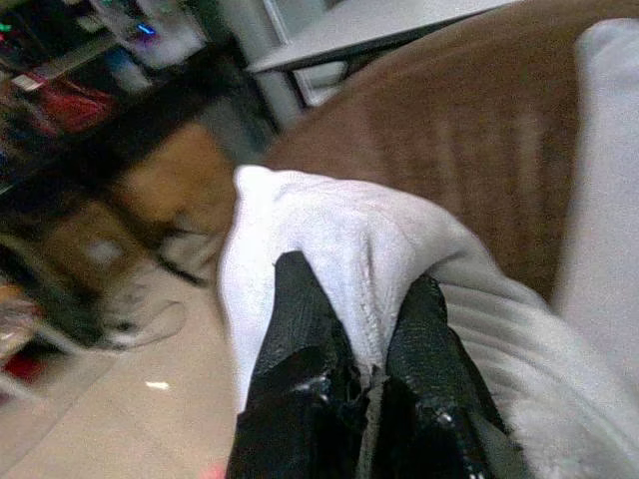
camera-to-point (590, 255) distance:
33.0 cm
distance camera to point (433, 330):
6.4 cm
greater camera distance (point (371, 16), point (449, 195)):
point (371, 16)
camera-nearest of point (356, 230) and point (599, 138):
point (356, 230)
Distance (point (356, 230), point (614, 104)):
32.3 cm
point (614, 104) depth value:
30.0 cm
